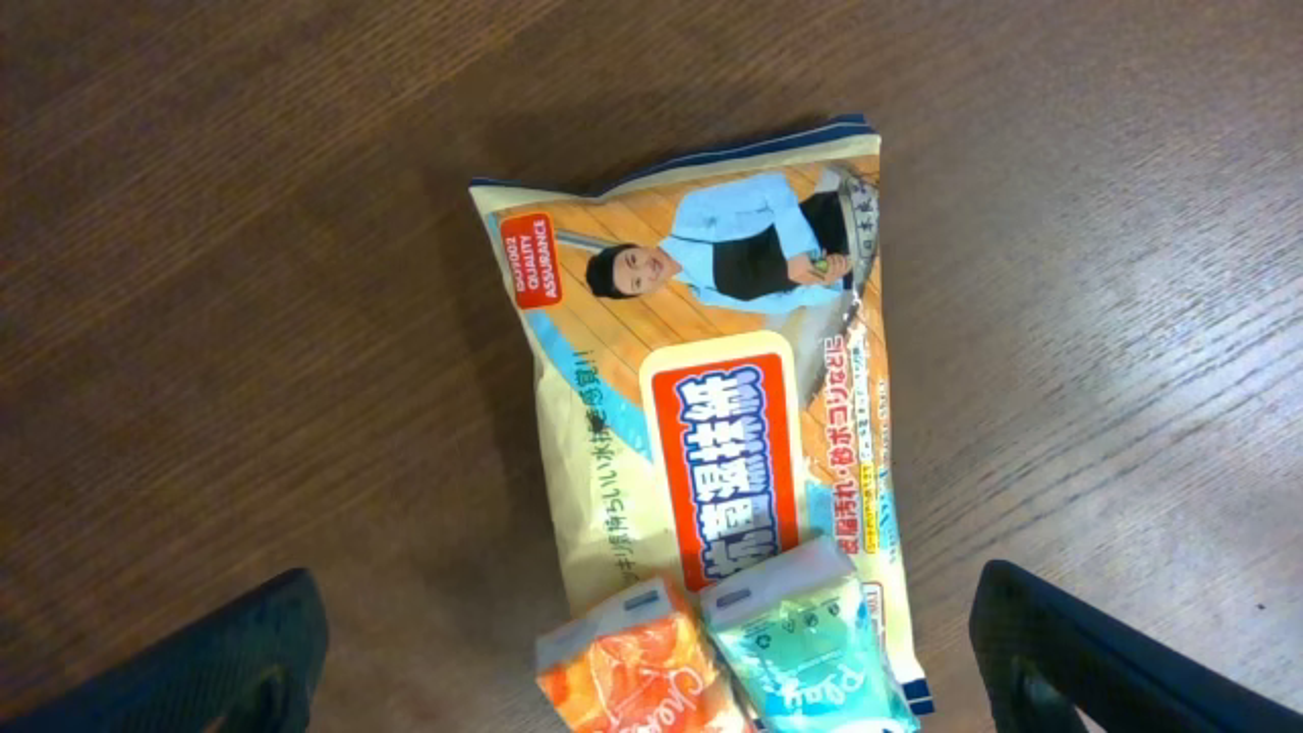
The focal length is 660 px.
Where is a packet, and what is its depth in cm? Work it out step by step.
Pixel: (703, 332)
Endpoints: (542, 446), (888, 413)
Span in pixels = √((888 - 542)² + (446 - 413)²) = 348 px
Physical span ≈ 11.8 cm
Depth = focal length · physical span / span in pixels = 660 · 11.8 / 348 = 22.4 cm
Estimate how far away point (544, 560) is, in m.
0.258
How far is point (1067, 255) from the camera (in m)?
0.252
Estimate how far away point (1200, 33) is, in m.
0.242
